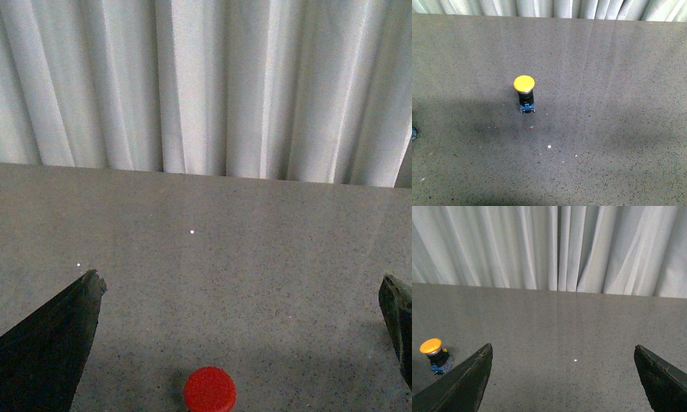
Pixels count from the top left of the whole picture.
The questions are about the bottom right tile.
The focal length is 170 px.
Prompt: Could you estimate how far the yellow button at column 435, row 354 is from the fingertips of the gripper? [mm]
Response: 324 millimeters

